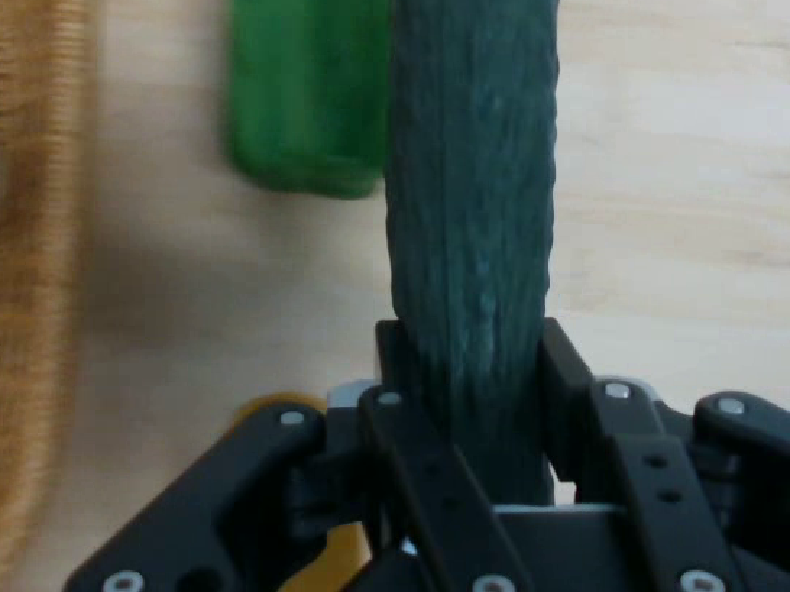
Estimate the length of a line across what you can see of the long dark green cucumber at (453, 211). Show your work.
Physical span ≈ 3.3 cm
Opposite edges: (389, 210), (552, 213)
Span in pixels = √((552 − 389)² + (213 − 210)²) = 163 px
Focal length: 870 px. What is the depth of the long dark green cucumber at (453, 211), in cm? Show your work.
Depth = focal length × physical span / span in pixels = 870 × 3.3 / 163 = 17.6 cm
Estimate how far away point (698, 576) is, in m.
0.10
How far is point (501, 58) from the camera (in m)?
0.17
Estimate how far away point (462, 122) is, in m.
0.17
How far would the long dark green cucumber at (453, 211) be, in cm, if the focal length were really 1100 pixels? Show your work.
Depth = focal length × physical span / span in pixels = 1100 × 3.3 / 163 = 22.3 cm
